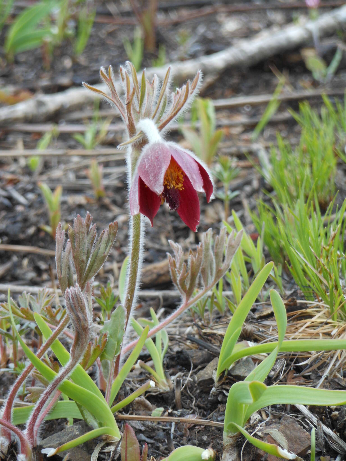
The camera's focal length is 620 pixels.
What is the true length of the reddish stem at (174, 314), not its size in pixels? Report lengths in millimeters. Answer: About 53 mm, I think.
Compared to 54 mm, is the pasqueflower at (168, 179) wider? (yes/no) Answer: no
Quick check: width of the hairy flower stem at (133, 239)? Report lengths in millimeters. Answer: Maybe 4 mm.
